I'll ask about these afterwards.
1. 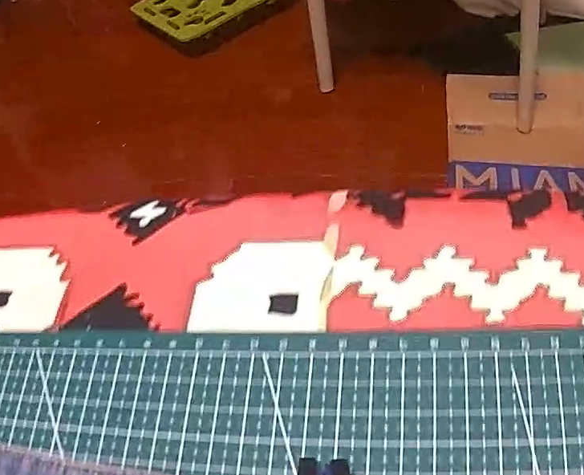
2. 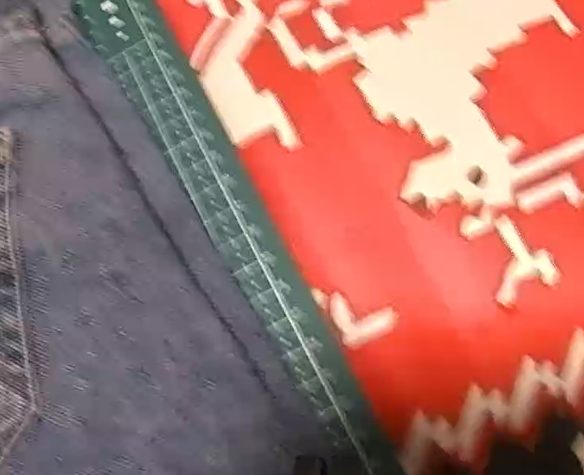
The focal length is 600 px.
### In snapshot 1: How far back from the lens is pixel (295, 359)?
19.0cm

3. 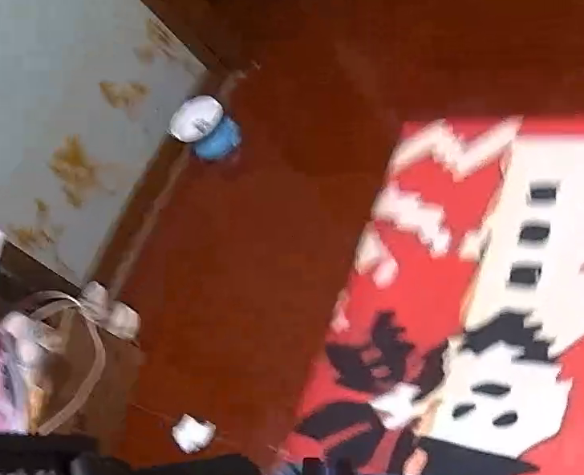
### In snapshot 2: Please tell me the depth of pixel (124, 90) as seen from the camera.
20.8cm

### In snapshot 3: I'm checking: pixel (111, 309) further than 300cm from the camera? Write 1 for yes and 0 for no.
0

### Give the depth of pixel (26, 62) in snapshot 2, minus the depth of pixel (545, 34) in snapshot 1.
-82.8cm

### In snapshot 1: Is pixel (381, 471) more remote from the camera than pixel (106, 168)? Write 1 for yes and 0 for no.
0

